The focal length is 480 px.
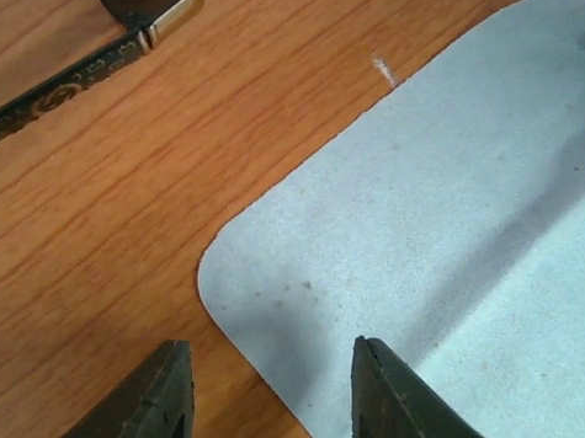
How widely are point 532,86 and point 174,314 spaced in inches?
4.14

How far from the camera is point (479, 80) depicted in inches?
4.82

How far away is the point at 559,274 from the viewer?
12.2cm

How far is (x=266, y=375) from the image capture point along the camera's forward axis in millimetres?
109

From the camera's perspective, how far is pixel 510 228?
0.12 m

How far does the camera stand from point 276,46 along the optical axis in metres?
0.11

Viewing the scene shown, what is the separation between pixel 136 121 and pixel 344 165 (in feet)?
0.16

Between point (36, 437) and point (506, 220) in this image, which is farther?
point (506, 220)

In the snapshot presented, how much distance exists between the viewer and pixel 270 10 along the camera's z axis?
0.374 feet

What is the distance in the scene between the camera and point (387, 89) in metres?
0.12

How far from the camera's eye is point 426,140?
119 mm

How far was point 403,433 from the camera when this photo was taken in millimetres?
69

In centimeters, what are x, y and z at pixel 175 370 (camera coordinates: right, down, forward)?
(-2.1, 2.7, 8.5)

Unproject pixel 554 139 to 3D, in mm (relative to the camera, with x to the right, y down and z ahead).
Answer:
(67, -20, 125)

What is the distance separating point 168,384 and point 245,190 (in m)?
0.05

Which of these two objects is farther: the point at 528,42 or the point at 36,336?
the point at 528,42

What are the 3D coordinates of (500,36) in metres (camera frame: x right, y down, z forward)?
(0.054, -0.047, 0.124)

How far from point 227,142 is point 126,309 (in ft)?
0.14

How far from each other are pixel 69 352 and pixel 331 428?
6.0 centimetres

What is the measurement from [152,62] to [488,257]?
0.304ft
